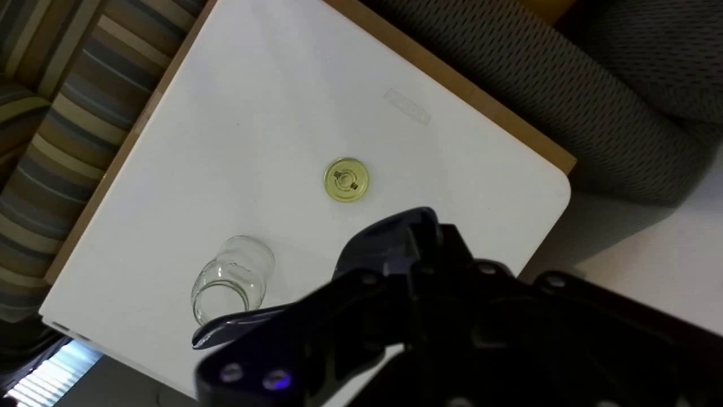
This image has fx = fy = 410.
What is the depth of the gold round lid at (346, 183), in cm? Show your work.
Real size: about 6.6 cm
Edges: (346, 157), (346, 202)
Apparent size = 202 - 157 = 45 px
Distance = focal length * real size / apparent size = 410 * 6.6 / 45 = 60.1 cm
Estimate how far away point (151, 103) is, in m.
0.599
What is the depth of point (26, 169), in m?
0.611
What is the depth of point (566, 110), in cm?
70.6
